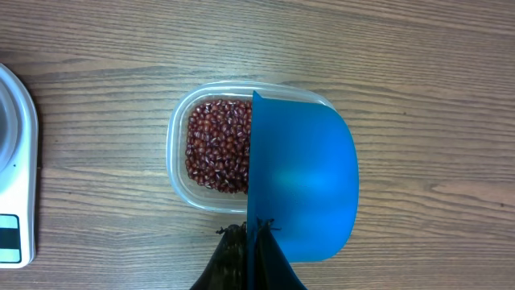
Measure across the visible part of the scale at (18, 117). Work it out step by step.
Physical size ~ 19.5 cm
Edge pixels: (18, 80), (18, 267)
Size in the image = 267 - 80 = 187 px
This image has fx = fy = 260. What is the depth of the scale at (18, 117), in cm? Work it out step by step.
Distance = focal length * physical size / size in the image = 260 * 19.5 / 187 = 27.1 cm
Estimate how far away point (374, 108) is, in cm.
32.4
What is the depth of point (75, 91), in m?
0.281
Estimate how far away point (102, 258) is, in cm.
29.6
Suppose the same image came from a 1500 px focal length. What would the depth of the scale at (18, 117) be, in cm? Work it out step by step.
Distance = focal length * physical size / size in the image = 1500 * 19.5 / 187 = 156.4 cm
